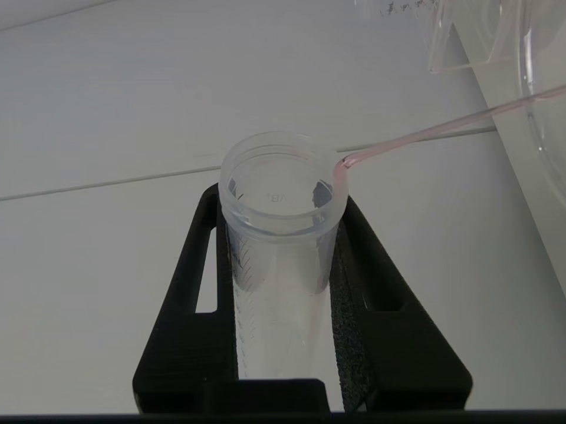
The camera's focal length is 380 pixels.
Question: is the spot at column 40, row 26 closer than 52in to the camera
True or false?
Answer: True.

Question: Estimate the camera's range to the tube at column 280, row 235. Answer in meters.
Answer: About 0.097m.

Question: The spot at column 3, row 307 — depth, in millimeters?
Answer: About 389mm.

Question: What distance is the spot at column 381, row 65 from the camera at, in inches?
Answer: About 17.4in.

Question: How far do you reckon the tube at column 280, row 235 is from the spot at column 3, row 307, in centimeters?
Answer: About 43.5cm.

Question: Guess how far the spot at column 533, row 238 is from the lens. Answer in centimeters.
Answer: About 32.9cm.

